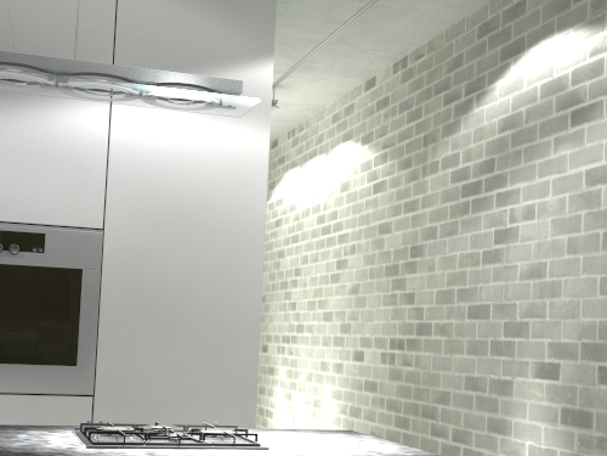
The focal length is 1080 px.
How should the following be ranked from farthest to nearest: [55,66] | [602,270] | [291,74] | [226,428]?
1. [291,74]
2. [602,270]
3. [226,428]
4. [55,66]

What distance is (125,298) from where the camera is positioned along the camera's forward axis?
4.61 metres

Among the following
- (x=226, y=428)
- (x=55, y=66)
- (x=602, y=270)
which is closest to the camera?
(x=55, y=66)

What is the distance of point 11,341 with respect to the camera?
446 centimetres

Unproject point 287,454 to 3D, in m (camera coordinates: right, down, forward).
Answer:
(-0.04, 0.61, 2.91)

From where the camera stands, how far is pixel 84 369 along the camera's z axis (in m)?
4.53

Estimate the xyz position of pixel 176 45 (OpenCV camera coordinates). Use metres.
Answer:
(-0.55, -0.79, 4.77)

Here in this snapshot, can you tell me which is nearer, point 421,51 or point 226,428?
point 226,428

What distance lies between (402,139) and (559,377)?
232cm

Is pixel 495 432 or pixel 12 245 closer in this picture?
pixel 12 245

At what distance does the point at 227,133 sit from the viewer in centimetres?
479

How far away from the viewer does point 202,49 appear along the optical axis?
15.7 feet

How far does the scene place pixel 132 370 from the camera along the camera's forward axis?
4593 millimetres

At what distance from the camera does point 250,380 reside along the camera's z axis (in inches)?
186

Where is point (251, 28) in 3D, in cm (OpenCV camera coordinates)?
(-23, -89, 487)

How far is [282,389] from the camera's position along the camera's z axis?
850 cm

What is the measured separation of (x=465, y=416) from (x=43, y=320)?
6.78 feet

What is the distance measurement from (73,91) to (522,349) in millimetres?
2307

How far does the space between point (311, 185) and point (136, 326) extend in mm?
3673

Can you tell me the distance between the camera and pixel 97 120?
15.2 feet

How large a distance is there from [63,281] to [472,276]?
77.4 inches

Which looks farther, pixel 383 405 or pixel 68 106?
pixel 383 405

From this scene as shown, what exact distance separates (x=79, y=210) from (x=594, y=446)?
2.31 meters
